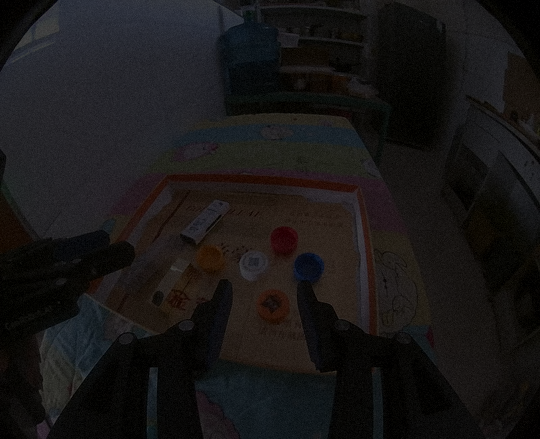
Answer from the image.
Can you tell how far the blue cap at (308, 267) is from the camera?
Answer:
Maybe 0.209 metres.
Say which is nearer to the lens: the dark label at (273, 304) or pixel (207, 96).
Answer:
The dark label at (273, 304) is the nearer one.
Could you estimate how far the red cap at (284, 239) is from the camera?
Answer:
Its depth is about 0.232 metres.
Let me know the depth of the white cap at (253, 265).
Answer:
Somewhere near 0.203 metres.
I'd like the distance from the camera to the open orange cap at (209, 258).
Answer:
About 0.221 metres from the camera.
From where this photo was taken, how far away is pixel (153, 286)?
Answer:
It's 0.205 metres away.
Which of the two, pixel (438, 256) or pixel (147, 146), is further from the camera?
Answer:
Pixel (438, 256), it's more distant.
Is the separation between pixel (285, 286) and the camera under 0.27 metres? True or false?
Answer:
True.
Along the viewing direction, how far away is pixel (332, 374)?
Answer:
About 0.136 metres from the camera.
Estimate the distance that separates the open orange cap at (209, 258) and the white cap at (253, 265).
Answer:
Around 0.052 metres.
